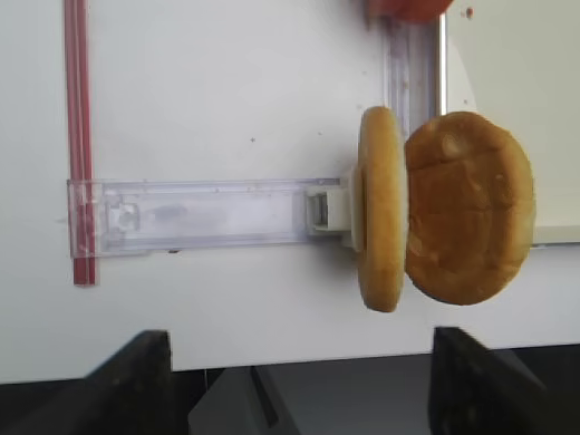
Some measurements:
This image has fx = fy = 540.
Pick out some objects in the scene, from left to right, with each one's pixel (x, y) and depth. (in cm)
- red strip: [79, 133]; 27.6 cm
- clear plastic strip: [108, 219]; 28.0 cm
- round brown bread bun: [379, 176]; 20.8 cm
- round brown bread bun: [472, 205]; 23.5 cm

